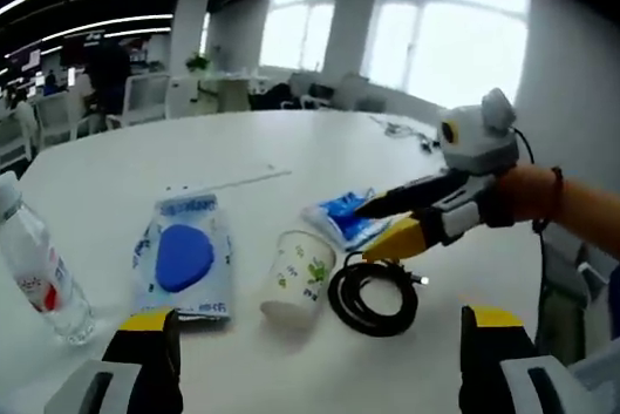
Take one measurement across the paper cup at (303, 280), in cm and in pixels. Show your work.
Physical size ≈ 5.5 cm
Edges: (271, 270), (326, 288)
Size in the image = √((326 - 271)² + (288 - 270)²) = 58 px
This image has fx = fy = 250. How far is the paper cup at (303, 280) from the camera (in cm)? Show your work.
Distance = focal length · physical size / size in the image = 250 · 5.5 / 58 = 23.7 cm
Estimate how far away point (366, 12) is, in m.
2.24
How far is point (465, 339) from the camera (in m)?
0.07
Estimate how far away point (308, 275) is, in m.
0.22
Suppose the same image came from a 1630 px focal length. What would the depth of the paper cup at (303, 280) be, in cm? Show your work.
Distance = focal length · physical size / size in the image = 1630 · 5.5 / 58 = 154.6 cm
